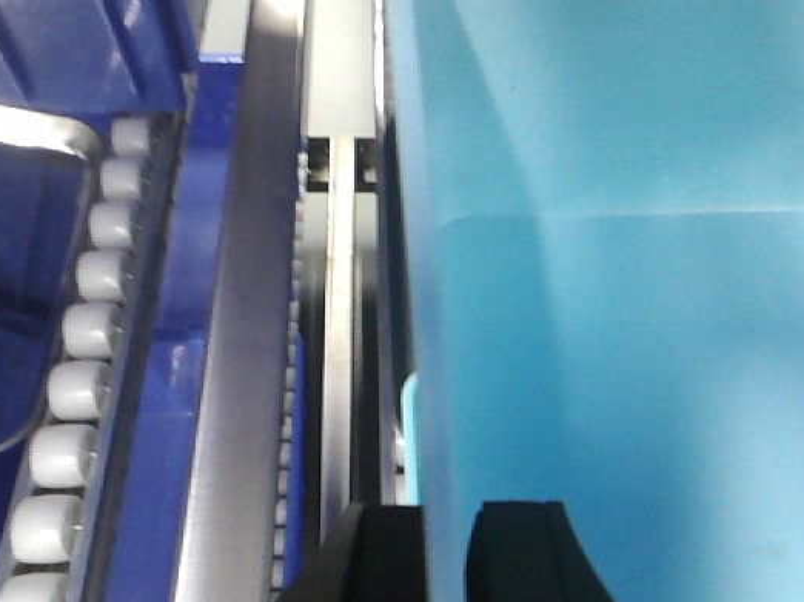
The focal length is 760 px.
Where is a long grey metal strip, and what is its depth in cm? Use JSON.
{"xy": [224, 558], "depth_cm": 31.3}
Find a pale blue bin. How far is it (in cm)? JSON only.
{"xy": [676, 207], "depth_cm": 22.3}
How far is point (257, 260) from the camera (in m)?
0.374
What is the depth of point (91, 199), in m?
0.455
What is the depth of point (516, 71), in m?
0.206
